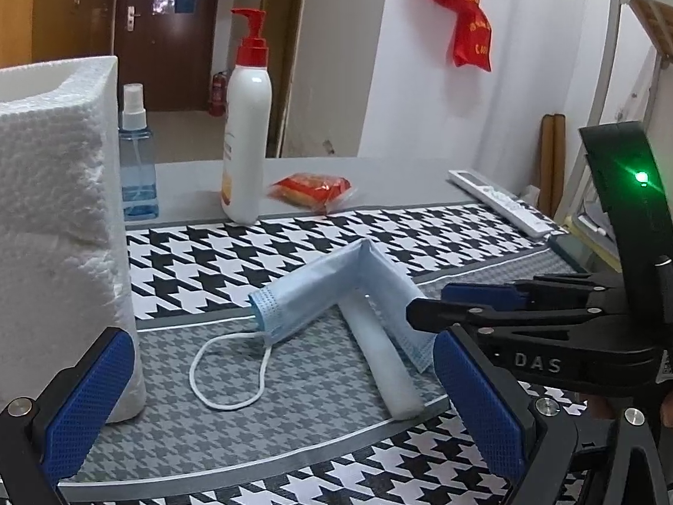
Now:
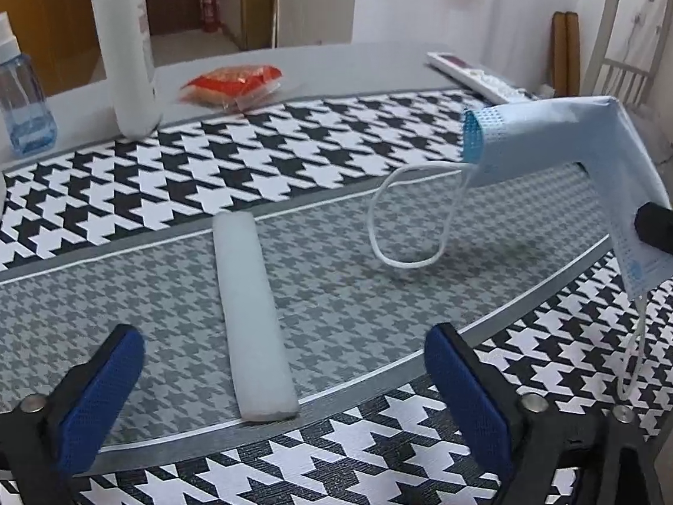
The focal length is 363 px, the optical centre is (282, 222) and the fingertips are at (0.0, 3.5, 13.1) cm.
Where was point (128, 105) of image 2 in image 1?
[245, 196]
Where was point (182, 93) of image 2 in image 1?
[269, 190]
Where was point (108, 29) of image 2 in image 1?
[246, 128]
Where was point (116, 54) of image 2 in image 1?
[248, 151]
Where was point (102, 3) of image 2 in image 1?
[243, 105]
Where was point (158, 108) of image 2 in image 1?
[262, 202]
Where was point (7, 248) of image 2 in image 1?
[147, 300]
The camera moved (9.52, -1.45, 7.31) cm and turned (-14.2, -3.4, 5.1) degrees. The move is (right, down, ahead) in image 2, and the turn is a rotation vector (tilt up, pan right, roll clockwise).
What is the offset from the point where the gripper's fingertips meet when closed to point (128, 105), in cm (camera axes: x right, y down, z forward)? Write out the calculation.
Same point in image 1: (245, 196)
Lens distortion: too large to triangulate
Depth: about 24.5 cm
Right of the camera: about -11.6 cm
Down from the camera: about -8.8 cm
Offset = (right, down, depth) - fingertips = (-11.6, -8.8, 24.5) - (0.0, 3.5, 13.1) = (-11.6, -12.3, 11.4) cm
If I closed now, would that point be between the fingertips? no
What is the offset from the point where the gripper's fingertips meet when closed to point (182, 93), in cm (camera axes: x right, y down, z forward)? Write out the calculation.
Same point in image 1: (269, 190)
Lens distortion: too large to triangulate
Depth: about 31.1 cm
Right of the camera: about -9.3 cm
Down from the camera: about -11.9 cm
Offset = (right, down, depth) - fingertips = (-9.3, -11.9, 31.1) - (0.0, 3.5, 13.1) = (-9.3, -15.4, 18.0) cm
If I closed now, would that point be between the fingertips? no
